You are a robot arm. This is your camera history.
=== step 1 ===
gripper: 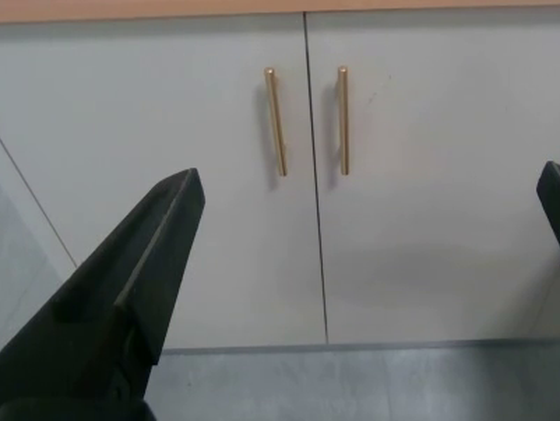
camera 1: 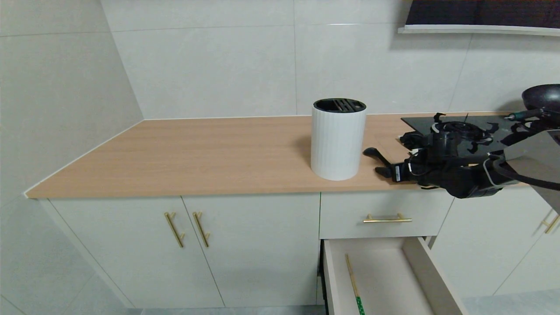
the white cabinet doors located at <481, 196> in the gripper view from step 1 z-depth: 64.4 centimeters
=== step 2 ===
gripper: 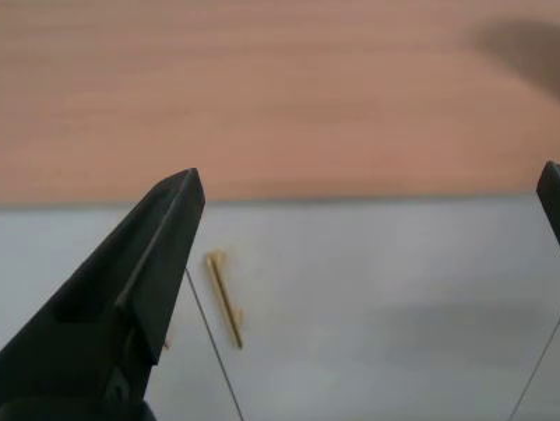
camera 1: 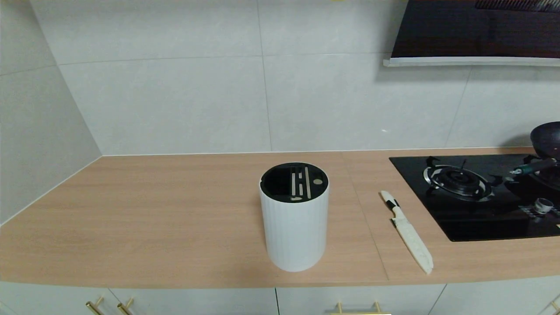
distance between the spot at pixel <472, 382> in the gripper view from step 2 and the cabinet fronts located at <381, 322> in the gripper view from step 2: 21.6 centimeters
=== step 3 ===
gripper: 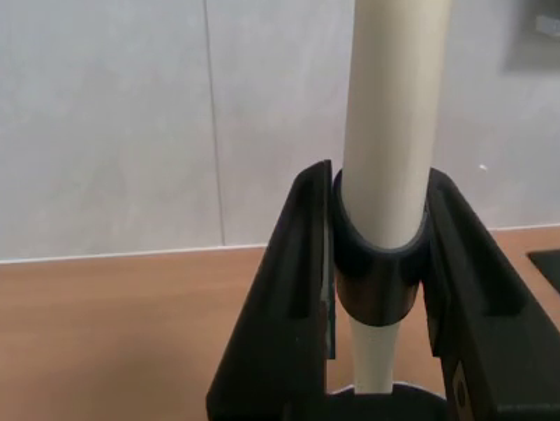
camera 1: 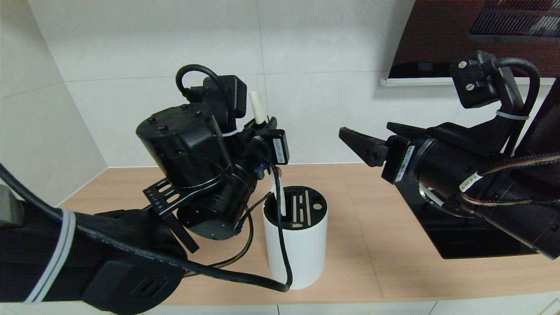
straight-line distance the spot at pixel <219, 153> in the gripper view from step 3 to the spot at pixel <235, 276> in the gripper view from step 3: 18.5 centimeters
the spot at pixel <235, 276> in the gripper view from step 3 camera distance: 69.6 centimeters
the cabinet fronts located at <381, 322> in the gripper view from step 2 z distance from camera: 50.9 centimeters
